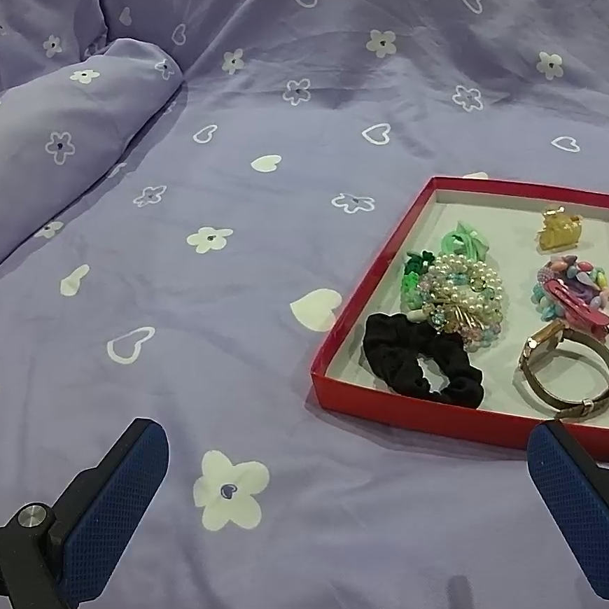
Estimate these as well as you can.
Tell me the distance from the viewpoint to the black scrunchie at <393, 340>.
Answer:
262 millimetres
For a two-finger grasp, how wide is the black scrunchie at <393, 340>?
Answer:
73 millimetres
